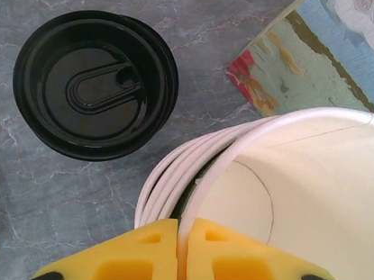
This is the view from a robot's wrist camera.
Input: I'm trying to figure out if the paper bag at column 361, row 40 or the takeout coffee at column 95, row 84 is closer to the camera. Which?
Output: The paper bag.
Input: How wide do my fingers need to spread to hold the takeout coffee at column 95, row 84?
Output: 9.1cm.
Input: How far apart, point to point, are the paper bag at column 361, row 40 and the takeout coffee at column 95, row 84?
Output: 14.8cm.
